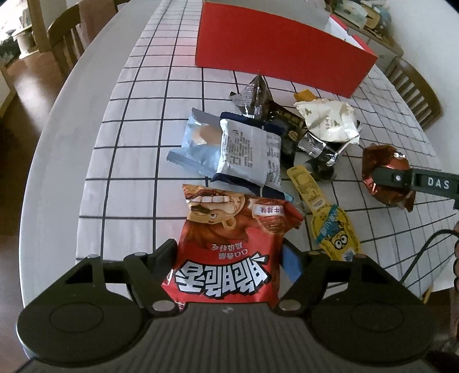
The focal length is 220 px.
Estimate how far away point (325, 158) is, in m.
0.22
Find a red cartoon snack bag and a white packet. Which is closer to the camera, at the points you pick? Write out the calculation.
Red cartoon snack bag: pixel (231, 236), depth ≈ 13.3 cm
White packet: pixel (244, 148), depth ≈ 18.0 cm
Comparison: 13.3 < 18.0
Closer: red cartoon snack bag
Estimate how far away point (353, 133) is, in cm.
17.8
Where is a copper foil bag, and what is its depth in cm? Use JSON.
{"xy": [376, 155], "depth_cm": 19.0}
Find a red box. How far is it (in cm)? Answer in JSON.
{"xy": [236, 38], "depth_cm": 23.1}
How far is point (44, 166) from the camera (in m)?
0.17
